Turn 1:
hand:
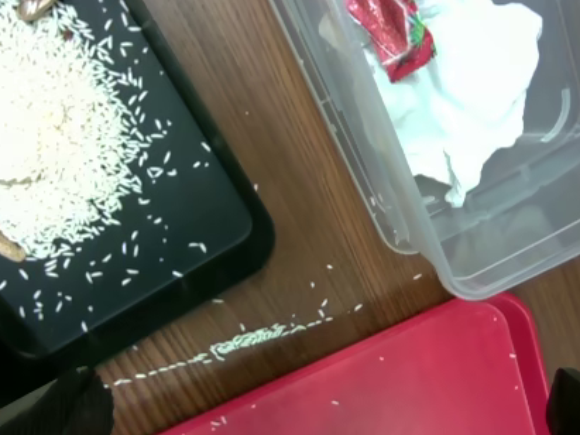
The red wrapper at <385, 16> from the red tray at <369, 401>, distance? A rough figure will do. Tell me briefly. Close to 26 cm.
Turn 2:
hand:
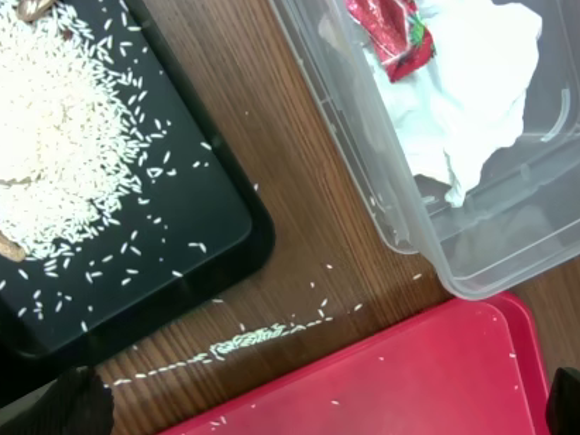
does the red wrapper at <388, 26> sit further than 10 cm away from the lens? yes
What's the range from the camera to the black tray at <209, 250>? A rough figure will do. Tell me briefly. It's about 30 cm away.
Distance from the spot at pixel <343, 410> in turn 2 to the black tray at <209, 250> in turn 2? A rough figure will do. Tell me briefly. About 16 cm apart.
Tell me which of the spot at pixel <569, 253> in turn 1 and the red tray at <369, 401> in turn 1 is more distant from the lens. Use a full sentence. The farther one is the red tray at <369, 401> in turn 1.
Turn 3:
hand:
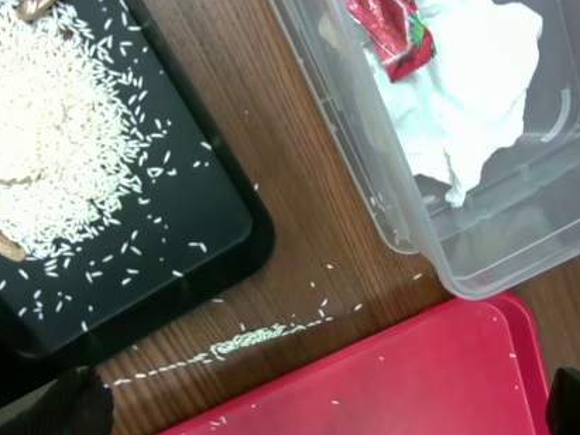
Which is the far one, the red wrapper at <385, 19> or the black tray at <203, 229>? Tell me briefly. The black tray lies farther out.
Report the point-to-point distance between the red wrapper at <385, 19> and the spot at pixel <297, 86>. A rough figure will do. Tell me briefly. Around 7 cm.
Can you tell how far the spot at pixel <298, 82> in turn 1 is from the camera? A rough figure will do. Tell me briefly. It's 28 cm away.
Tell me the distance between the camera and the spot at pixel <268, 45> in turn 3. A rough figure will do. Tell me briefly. I'd estimate 28 cm.
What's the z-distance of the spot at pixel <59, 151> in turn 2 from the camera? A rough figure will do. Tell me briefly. Its depth is about 27 cm.
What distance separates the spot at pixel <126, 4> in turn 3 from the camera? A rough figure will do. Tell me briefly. Close to 26 cm.
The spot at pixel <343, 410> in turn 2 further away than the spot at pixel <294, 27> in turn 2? yes
